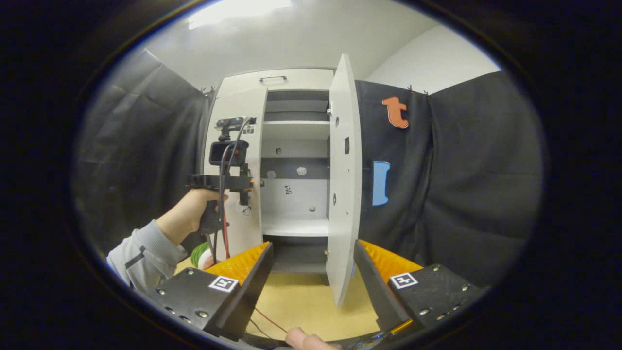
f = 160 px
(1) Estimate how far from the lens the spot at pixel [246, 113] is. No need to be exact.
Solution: 50 centimeters
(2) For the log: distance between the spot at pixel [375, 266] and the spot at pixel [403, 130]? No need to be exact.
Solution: 106 centimeters
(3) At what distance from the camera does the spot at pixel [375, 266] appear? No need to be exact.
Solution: 9 centimeters
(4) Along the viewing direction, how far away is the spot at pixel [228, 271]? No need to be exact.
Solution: 8 centimeters
